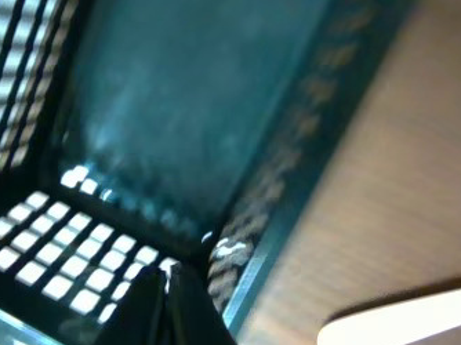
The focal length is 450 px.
Looking down the gripper's axis, the fingertips are behind the white spoon at pixel [366, 334] by 9.0 cm.
Laterally, the white spoon at pixel [366, 334] lies away from the gripper tips by 10.1 cm right.
Moving straight along its axis, the tool tip reaches the level of the black basket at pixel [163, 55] after 14.1 cm.
To line up on the white spoon at pixel [366, 334], the camera view shows the gripper should go down.
